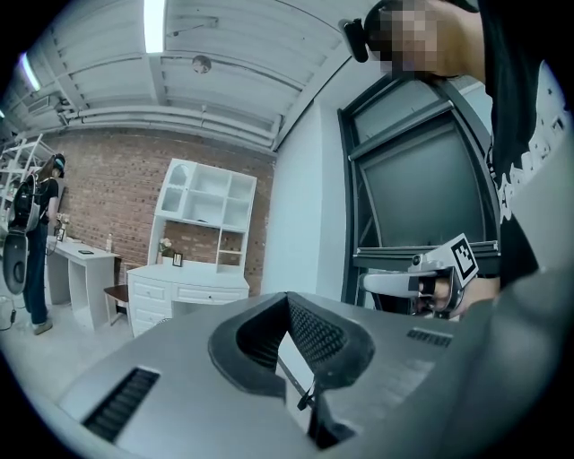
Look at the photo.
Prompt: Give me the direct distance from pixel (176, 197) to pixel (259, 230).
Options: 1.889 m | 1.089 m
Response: 1.089 m

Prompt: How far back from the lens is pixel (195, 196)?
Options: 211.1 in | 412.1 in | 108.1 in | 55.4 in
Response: 55.4 in

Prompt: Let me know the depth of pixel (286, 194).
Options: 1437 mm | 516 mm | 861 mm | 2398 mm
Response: 1437 mm

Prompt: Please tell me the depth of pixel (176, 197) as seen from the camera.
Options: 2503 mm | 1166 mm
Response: 1166 mm

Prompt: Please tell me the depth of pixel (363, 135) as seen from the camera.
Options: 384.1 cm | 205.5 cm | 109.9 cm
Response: 109.9 cm

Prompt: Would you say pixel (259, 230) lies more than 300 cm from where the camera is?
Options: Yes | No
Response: No

